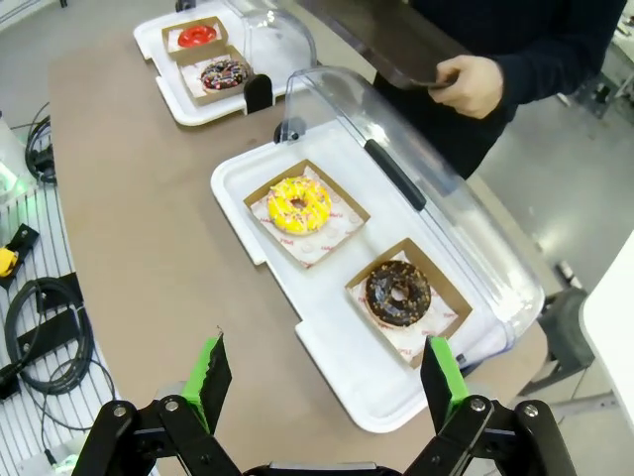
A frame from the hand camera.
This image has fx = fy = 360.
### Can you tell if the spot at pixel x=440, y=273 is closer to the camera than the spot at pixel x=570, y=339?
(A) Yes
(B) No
A

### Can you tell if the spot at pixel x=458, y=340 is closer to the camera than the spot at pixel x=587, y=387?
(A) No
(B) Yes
B

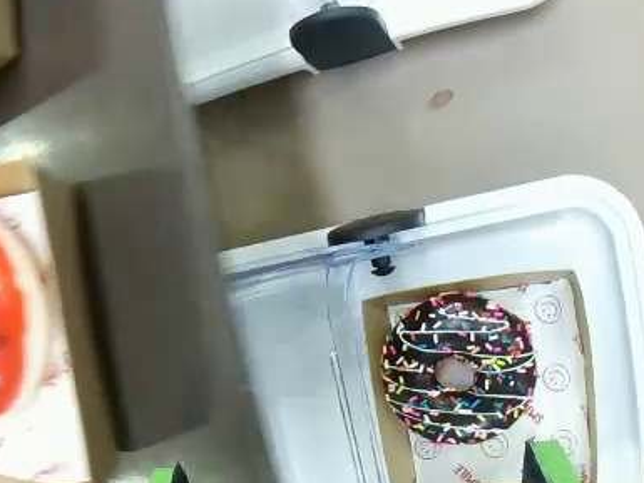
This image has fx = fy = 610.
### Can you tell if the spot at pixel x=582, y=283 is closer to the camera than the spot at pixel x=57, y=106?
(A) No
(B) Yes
A

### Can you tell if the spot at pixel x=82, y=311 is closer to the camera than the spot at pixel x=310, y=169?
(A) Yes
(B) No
A

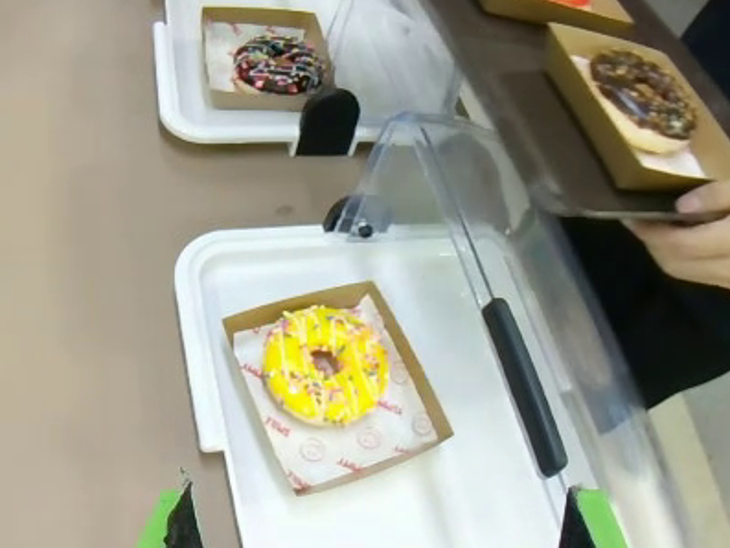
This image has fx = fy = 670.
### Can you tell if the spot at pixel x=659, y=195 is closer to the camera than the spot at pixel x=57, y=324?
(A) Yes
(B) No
A

